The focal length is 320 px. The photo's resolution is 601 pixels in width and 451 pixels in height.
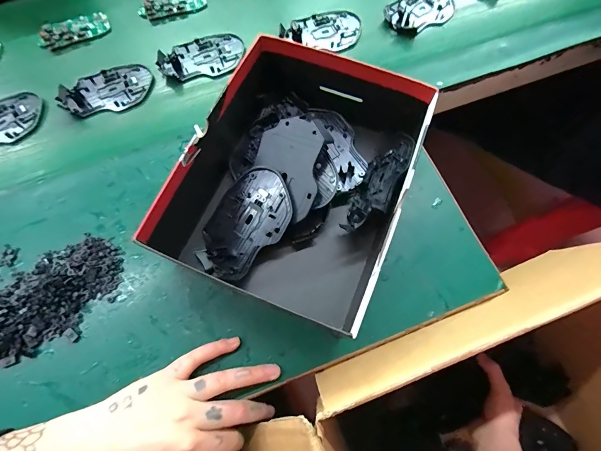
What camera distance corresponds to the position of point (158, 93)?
424 mm

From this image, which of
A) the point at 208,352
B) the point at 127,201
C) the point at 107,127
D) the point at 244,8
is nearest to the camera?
the point at 208,352

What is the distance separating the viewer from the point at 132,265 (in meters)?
0.334

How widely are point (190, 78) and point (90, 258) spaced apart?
263mm

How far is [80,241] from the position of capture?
338 mm

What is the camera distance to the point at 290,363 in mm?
300

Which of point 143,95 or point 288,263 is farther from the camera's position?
point 143,95

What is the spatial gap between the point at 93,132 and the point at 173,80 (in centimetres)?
12.2

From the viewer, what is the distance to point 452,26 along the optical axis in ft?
1.486

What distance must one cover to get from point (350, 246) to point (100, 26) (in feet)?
1.563

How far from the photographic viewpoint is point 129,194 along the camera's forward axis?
1.206 feet

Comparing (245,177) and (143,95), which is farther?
(143,95)

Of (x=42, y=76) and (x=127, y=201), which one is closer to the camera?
(x=127, y=201)

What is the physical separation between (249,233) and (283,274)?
2.14 inches

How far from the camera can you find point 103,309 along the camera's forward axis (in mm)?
321

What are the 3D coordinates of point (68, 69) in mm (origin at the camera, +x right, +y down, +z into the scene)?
(-313, -211, 431)

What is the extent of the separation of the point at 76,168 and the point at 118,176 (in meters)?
0.053

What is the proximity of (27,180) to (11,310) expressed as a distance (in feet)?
0.520

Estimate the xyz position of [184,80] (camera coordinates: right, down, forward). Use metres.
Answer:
(-0.156, -0.195, 0.429)

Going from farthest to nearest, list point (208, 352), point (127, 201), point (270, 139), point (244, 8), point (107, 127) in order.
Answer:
point (244, 8) → point (107, 127) → point (127, 201) → point (270, 139) → point (208, 352)

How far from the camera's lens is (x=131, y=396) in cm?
27.3

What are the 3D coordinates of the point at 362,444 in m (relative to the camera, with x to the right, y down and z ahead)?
(0.103, 0.362, 0.529)

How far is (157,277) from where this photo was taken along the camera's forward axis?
0.330 m
